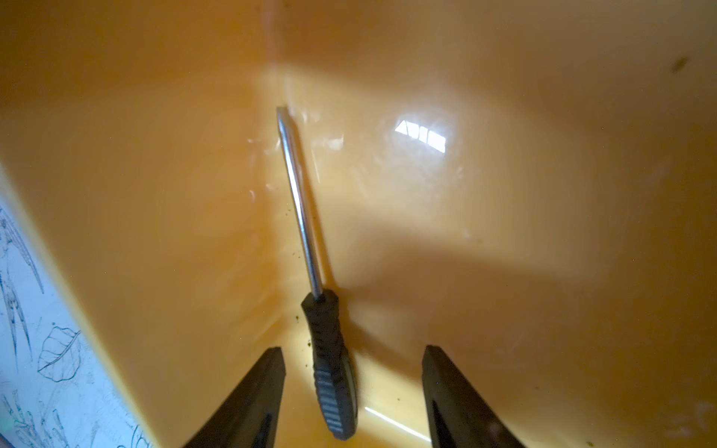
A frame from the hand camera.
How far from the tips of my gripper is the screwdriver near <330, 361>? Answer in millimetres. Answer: I estimate 20 millimetres.
